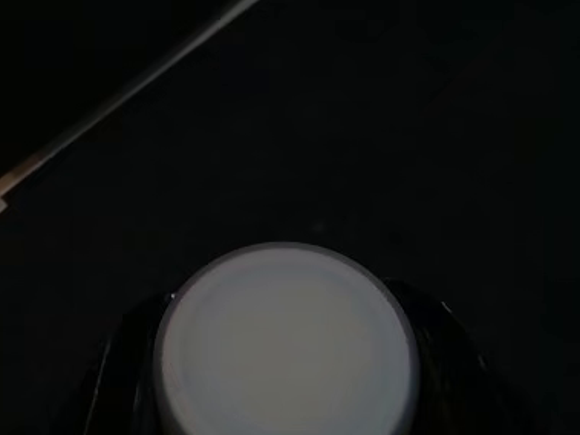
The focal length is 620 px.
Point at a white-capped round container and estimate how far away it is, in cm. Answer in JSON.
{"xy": [286, 356], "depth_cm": 7.5}
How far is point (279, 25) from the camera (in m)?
0.764
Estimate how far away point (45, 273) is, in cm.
67.7
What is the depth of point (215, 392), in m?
0.072
